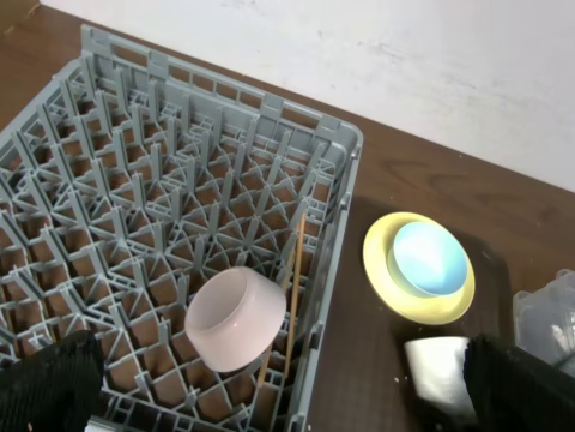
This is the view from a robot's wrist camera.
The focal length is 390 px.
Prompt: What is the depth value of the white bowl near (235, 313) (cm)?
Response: Around 39.6 centimetres.

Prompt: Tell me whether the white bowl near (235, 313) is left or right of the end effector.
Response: Left.

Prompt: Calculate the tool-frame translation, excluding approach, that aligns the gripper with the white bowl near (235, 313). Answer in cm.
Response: Left 4.4 centimetres and down 19.1 centimetres.

